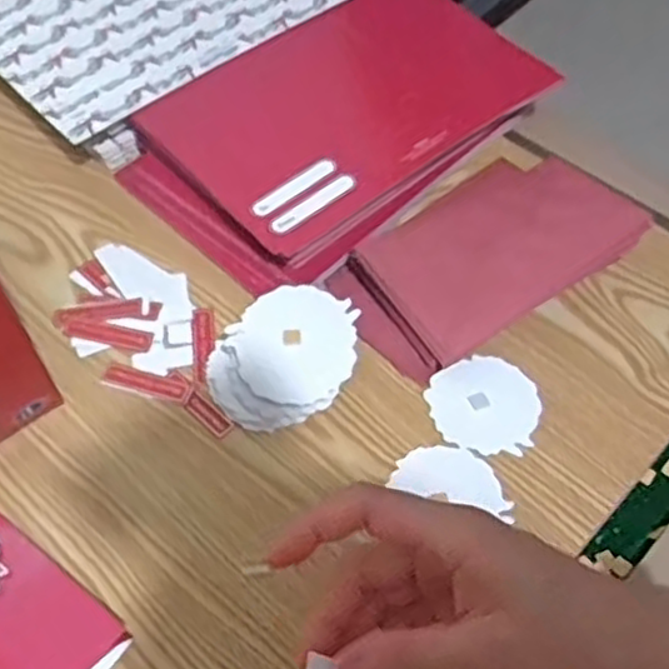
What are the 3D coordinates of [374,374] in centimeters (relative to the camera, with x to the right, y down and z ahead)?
(2.5, 2.6, 51.6)

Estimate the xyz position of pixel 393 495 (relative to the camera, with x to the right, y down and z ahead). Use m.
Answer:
(0.021, 0.058, 0.292)

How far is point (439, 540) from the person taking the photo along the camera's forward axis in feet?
0.915

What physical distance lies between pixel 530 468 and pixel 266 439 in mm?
157

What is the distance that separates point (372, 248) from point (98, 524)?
239mm

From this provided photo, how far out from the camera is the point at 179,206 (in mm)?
593

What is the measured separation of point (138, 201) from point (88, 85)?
8.7cm

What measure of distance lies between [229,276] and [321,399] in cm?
12.8

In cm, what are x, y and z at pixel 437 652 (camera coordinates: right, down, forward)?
(3.5, 10.8, 27.0)

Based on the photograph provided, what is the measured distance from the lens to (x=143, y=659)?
0.413 meters

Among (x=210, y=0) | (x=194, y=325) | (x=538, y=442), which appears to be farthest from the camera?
(x=210, y=0)

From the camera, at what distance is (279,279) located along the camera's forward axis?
0.551 m

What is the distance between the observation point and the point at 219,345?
0.516m

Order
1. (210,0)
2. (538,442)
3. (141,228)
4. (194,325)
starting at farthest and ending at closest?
1. (210,0)
2. (141,228)
3. (194,325)
4. (538,442)

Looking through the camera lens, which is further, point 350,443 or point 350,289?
point 350,289

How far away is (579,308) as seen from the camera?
540 mm

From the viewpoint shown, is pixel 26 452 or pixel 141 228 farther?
pixel 141 228

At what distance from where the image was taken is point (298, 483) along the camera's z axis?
18.65 inches

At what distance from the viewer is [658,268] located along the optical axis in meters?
0.558

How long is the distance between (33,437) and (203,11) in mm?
350

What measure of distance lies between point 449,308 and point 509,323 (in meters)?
0.042

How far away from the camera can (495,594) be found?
0.887 feet

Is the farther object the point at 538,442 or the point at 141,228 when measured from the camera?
the point at 141,228
